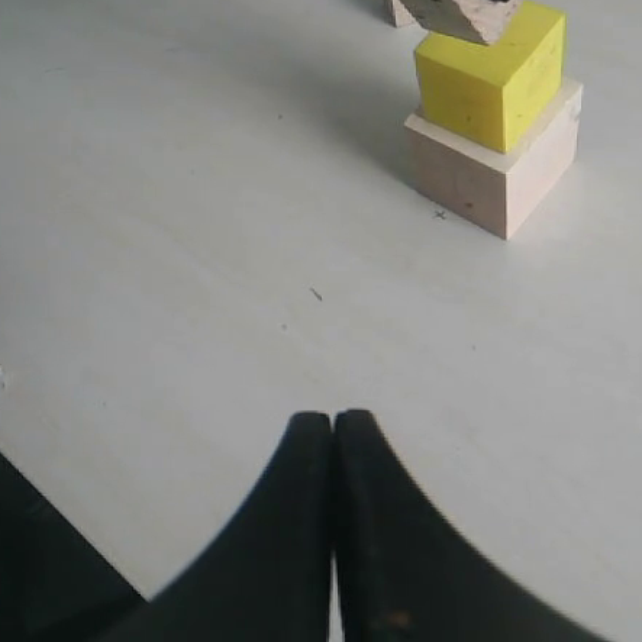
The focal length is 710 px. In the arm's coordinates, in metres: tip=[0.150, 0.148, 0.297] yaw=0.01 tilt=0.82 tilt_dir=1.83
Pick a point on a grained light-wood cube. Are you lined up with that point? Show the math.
Grained light-wood cube: at (494, 189)
Spot straight below the gripper: (459, 562)
Offset right in the picture ≈ 0.039 m
Offset up in the picture ≈ 0.214 m
Picture right, in the arm's axes = (cos(yaw), sin(yaw)) = (cos(0.01), sin(0.01)) = (1.000, 0.010)
Picture up, in the arm's axes = (-sin(yaw), cos(yaw)) = (-0.010, 1.000)
Move = offset right * picture right + offset up * picture up = 0.039 * (1.000, 0.010) + 0.214 * (-0.010, 1.000) = (0.037, 0.214) m
New position = tip + move = (0.150, 0.148) + (0.037, 0.214) = (0.187, 0.362) m
Length of the move = sqrt(0.037^2 + 0.214^2) = 0.217 m
Lined up (within 0.02 m)? 0.217 >= 0.02, so no
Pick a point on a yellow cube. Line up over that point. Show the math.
Yellow cube: at (486, 92)
Spot straight below the gripper: (459, 562)
Offset right in the picture ≈ 0.037 m
Offset up in the picture ≈ 0.234 m
Picture right, in the arm's axes = (cos(yaw), sin(yaw)) = (cos(0.01), sin(0.01)) = (1.000, 0.010)
Picture up, in the arm's axes = (-sin(yaw), cos(yaw)) = (-0.010, 1.000)
Move = offset right * picture right + offset up * picture up = 0.037 * (1.000, 0.010) + 0.234 * (-0.010, 1.000) = (0.035, 0.234) m
New position = tip + move = (0.150, 0.148) + (0.035, 0.234) = (0.185, 0.382) m
Length of the move = sqrt(0.035^2 + 0.234^2) = 0.237 m
Already lined up (within 0.02 m)? 0.237 >= 0.02, so no
